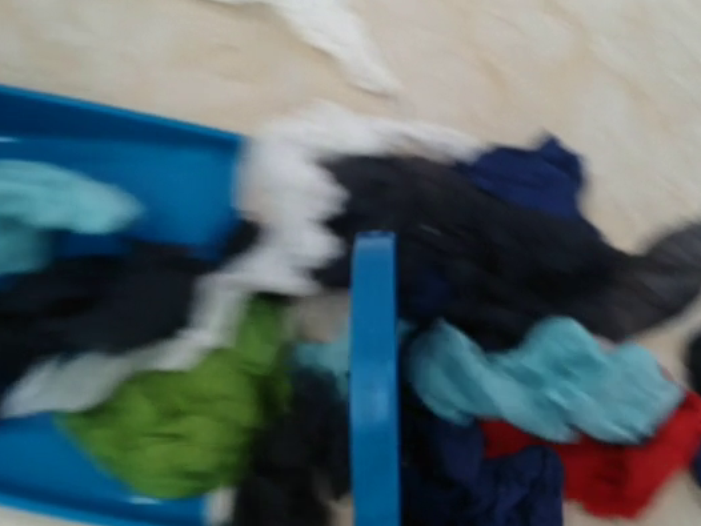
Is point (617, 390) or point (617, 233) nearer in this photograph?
point (617, 390)

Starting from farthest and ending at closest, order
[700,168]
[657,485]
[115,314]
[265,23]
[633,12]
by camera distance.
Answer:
[633,12]
[700,168]
[265,23]
[657,485]
[115,314]

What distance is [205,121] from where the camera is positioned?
9.01 inches

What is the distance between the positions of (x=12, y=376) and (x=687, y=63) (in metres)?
0.317

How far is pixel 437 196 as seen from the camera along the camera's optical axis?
22.1 centimetres

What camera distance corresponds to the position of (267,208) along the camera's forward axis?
213 mm

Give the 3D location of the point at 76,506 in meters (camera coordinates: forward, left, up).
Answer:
(0.173, 0.075, -0.067)

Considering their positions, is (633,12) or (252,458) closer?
(252,458)

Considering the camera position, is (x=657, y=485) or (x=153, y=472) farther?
(x=657, y=485)

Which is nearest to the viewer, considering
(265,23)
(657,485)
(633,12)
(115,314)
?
(115,314)

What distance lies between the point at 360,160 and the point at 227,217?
47mm

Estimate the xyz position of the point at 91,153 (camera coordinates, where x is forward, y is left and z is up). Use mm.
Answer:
(213, 85, 36)

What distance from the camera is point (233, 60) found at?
240mm

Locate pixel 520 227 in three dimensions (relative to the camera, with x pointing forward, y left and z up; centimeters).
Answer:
(21.9, -5.6, 1.2)

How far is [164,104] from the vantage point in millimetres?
227

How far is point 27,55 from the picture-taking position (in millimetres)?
221

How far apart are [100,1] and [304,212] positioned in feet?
0.382

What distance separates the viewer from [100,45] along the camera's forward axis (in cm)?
22.9

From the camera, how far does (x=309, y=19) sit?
25.5cm

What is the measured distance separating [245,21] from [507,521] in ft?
0.644

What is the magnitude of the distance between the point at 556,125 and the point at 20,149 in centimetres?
20.2

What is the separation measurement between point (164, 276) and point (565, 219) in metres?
0.135

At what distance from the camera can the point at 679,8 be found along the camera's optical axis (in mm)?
320
